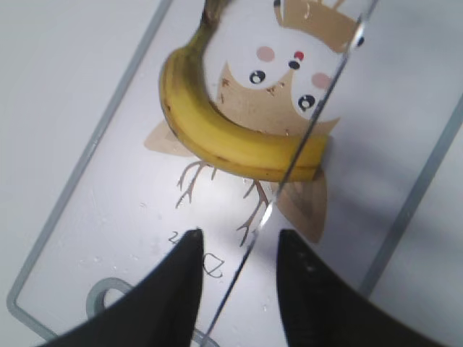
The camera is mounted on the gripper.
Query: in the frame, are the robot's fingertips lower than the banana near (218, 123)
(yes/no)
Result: Yes.
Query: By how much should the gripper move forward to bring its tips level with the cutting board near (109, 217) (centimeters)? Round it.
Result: Approximately 13 centimeters.
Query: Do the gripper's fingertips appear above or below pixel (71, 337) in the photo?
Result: The gripper's fingertips appear above pixel (71, 337) in the photo.
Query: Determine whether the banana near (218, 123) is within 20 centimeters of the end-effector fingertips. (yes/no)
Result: Yes.
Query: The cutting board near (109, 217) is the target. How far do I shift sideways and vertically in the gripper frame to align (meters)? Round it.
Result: You'd move 0.09 meters left and 0.06 meters down.
